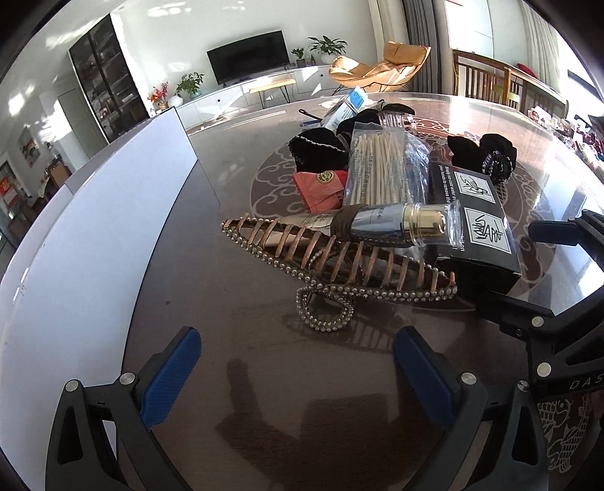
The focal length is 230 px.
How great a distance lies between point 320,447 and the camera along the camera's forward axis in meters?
0.091

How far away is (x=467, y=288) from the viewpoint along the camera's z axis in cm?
11.2

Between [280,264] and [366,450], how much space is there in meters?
0.105

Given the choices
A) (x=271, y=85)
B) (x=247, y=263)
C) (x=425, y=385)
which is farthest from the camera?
(x=271, y=85)

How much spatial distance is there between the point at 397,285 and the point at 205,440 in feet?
0.443

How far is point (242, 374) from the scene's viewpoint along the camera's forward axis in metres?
0.123

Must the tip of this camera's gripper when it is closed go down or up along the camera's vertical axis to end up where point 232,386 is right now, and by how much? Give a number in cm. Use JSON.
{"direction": "down", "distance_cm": 3.8}

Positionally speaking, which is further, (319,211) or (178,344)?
(319,211)

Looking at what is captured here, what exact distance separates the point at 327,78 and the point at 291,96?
0.491 m

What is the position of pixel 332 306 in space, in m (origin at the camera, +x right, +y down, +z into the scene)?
(0.022, 0.026, 0.139)

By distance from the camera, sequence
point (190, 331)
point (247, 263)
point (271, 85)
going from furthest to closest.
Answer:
1. point (271, 85)
2. point (247, 263)
3. point (190, 331)

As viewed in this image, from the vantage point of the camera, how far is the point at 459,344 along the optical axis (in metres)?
0.106

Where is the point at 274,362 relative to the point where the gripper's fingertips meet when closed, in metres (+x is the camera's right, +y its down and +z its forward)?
(-0.013, 0.022, -0.005)

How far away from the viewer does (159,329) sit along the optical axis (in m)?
0.153

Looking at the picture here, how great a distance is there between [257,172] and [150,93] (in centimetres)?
337.0

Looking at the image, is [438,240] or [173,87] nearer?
[438,240]

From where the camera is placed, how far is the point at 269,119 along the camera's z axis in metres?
0.398

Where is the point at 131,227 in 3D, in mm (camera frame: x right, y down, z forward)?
(-157, -34, 179)

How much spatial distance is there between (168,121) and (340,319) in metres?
0.328

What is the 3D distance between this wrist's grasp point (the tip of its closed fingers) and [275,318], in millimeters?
18

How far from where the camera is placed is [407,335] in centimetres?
9.6

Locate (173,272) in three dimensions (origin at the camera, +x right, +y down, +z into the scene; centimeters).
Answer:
(-11.0, 0.9, 18.6)

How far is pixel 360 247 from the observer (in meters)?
0.102

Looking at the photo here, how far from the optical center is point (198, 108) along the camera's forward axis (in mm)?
2214

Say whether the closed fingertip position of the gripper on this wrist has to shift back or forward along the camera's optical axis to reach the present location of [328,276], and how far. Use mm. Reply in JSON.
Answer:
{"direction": "back", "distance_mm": 29}

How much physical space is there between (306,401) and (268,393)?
0.072 ft
